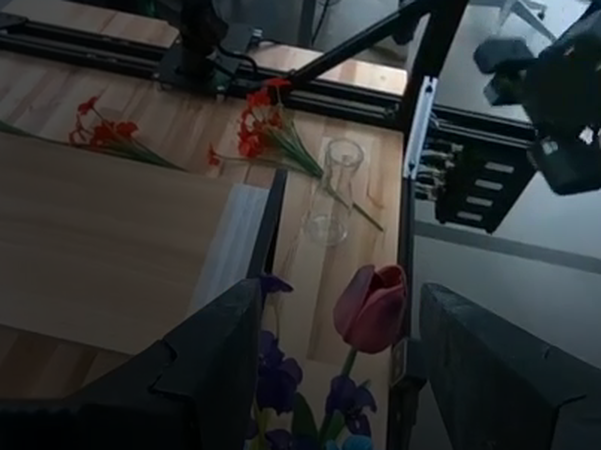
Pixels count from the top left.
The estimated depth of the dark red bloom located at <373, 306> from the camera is 9.4 inches.
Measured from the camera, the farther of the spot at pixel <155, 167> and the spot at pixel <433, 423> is the spot at pixel <433, 423>.
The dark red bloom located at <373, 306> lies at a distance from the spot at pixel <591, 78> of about 8.8 inches.
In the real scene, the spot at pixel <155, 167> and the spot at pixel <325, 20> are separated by 87.8 inches, point to point.
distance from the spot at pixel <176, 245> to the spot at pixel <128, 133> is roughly 13.3 inches
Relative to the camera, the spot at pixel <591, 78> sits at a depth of 12.4 inches.
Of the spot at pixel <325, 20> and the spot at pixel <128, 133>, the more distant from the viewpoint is the spot at pixel <325, 20>.
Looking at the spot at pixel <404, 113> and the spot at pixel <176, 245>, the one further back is the spot at pixel <404, 113>.
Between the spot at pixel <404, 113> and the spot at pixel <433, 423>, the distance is 38.4 inches.
